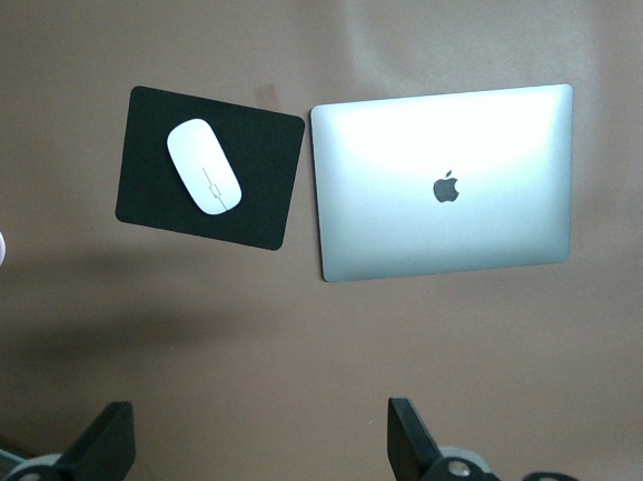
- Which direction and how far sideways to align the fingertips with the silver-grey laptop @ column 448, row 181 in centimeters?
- Roughly 19.7 centimetres right for the silver-grey laptop @ column 448, row 181.
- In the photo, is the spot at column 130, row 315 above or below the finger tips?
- In the photo, the spot at column 130, row 315 is above the finger tips.
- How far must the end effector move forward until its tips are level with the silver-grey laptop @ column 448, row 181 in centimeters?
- 35.7 centimetres more.
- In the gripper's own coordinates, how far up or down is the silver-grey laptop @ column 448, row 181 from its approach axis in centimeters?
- Moving 10.9 centimetres up aligns it.
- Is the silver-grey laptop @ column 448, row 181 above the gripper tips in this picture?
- Yes.
